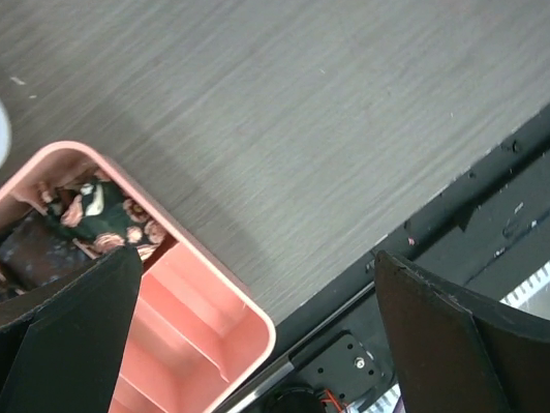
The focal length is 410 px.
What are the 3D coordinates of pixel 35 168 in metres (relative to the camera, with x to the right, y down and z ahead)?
(-0.173, -0.028, 0.286)

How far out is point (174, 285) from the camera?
39.1cm

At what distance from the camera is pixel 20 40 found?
343 mm

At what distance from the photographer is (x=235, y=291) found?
0.32m

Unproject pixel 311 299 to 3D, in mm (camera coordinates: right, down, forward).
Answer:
(38, 97, 426)

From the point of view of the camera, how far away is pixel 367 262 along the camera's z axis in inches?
17.05

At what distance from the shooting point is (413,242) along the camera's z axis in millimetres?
444

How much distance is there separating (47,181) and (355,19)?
31.0 cm

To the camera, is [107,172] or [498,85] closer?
[107,172]

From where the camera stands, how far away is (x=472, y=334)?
0.08 m

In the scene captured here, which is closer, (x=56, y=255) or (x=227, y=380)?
(x=56, y=255)

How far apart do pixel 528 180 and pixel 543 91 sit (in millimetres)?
95

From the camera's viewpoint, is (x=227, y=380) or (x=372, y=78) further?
(x=372, y=78)

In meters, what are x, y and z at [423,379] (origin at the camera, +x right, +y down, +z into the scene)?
(0.039, 0.045, 0.106)

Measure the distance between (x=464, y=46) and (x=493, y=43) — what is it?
0.106 ft

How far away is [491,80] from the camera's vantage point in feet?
1.38

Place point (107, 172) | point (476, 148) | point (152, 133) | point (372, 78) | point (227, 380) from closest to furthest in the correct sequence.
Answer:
point (107, 172)
point (227, 380)
point (152, 133)
point (372, 78)
point (476, 148)

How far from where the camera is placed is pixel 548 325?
8.1 cm

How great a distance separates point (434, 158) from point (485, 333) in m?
0.37

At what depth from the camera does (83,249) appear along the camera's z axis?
0.31m

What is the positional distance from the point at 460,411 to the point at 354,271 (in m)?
0.35

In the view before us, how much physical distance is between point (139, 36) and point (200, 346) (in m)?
0.28

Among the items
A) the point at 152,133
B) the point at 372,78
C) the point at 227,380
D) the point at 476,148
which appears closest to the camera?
the point at 227,380
